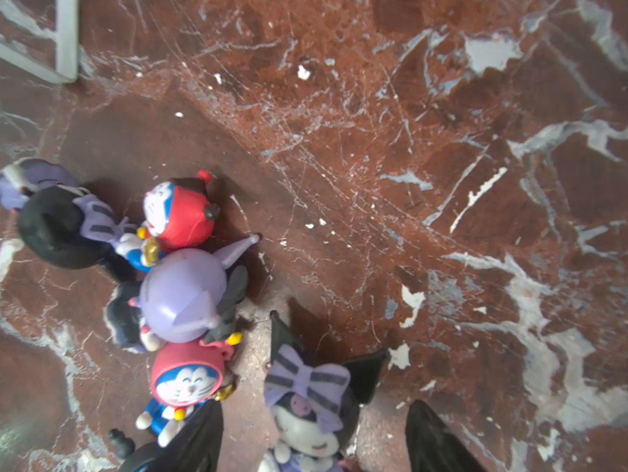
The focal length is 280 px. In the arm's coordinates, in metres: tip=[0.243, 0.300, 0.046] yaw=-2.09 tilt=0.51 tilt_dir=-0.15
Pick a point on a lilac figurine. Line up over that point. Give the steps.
Lilac figurine: pixel (313, 398)
Where the gripper would land: (307, 411)
Offset right in the image ≈ 0.002 m
Offset up in the image ≈ 0.005 m
Image right, in the arm's axes = (cos(yaw), sin(yaw)) = (cos(-2.09), sin(-2.09)) = (-0.496, -0.868)
Image up, in the arm's axes = (-sin(yaw), cos(yaw)) = (0.868, -0.496)
Move = offset right × image right + offset up × image up = 0.002 × (-0.496, -0.868) + 0.005 × (0.868, -0.496) = (0.003, -0.004) m
Goal = tip + move = (0.243, 0.300) + (0.003, -0.004) = (0.246, 0.296) m
Distance to move = √(0.003² + (-0.004)²) = 0.005 m
Lined up before moving (within 0.02 m)? 0.005 < 0.02, so yes
